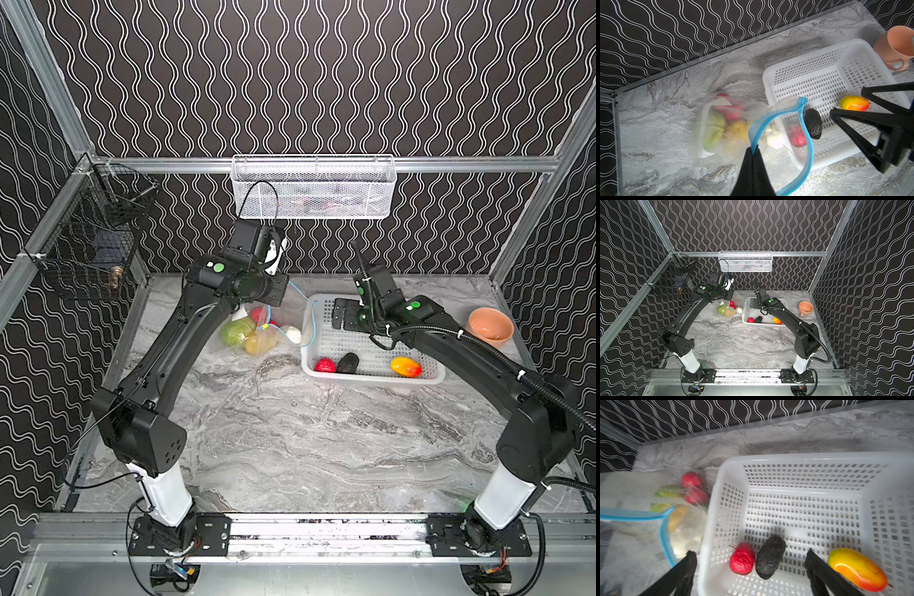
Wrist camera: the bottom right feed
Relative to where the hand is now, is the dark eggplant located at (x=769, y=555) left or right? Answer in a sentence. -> Relative to my fingers, the dark eggplant located at (x=769, y=555) is on my right.
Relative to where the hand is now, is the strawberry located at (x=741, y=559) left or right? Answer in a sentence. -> Relative to my fingers, the strawberry located at (x=741, y=559) is on my left.
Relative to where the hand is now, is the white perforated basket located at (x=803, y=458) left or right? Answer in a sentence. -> Relative to my fingers, the white perforated basket located at (x=803, y=458) is on my right.
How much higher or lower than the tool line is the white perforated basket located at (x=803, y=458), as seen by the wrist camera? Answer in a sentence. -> According to the wrist camera, the white perforated basket located at (x=803, y=458) sits relative to the claw's center line at 5.4 cm up.
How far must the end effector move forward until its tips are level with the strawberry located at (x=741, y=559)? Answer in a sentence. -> The along-axis distance from the fingertips to the strawberry located at (x=741, y=559) works out to 8.6 cm.
